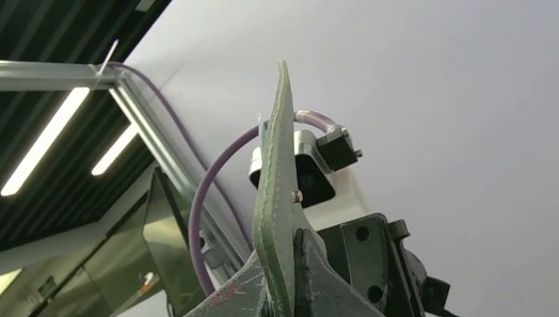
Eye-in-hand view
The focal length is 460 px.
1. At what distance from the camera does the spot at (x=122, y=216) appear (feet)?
roughly 15.0 ft
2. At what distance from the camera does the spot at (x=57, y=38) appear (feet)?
roughly 7.8 ft
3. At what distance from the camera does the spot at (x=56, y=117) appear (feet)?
roughly 9.9 ft
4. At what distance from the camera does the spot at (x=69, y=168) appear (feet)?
roughly 12.2 ft
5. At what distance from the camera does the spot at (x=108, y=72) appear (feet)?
roughly 2.7 ft
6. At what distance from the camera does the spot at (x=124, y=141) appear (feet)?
roughly 12.7 ft
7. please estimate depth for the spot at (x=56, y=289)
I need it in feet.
roughly 14.7 ft
